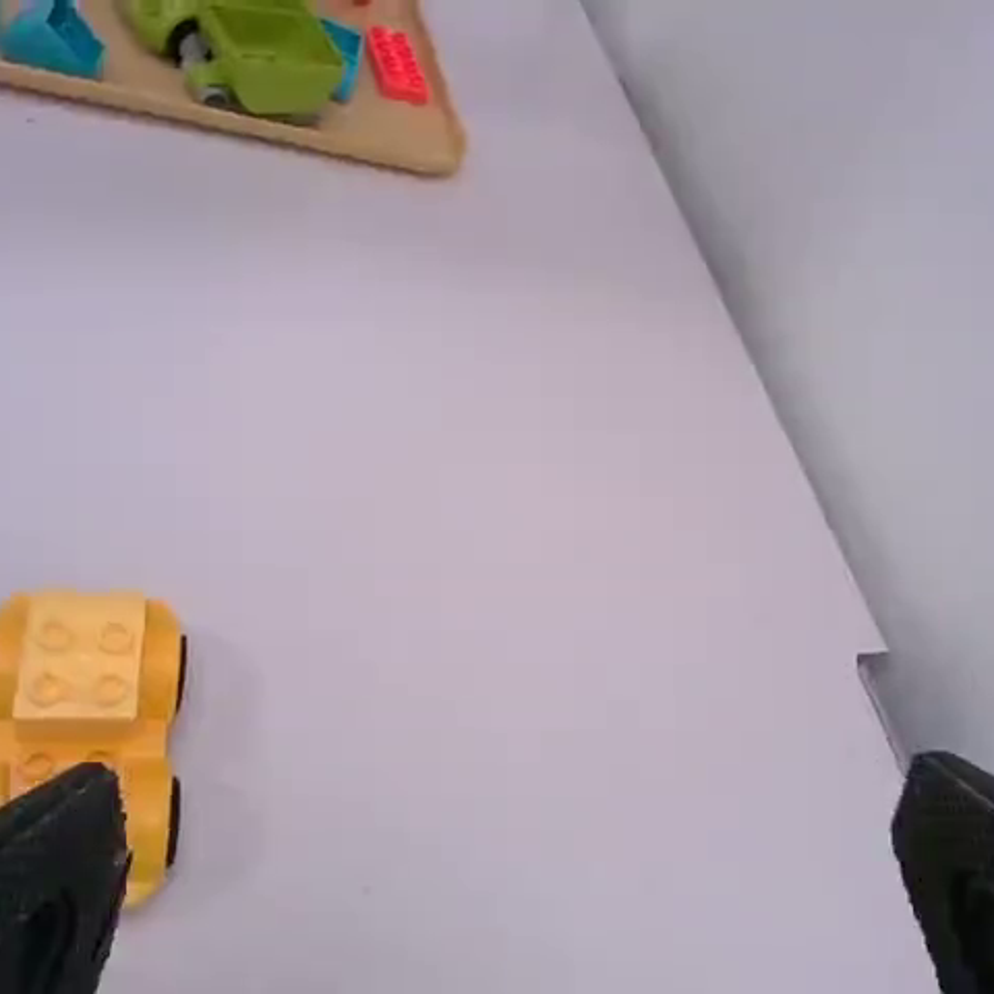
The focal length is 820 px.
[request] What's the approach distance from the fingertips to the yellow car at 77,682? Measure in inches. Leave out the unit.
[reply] 4.6
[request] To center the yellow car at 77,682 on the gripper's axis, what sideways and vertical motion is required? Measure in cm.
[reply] left by 12.6 and down by 7.4
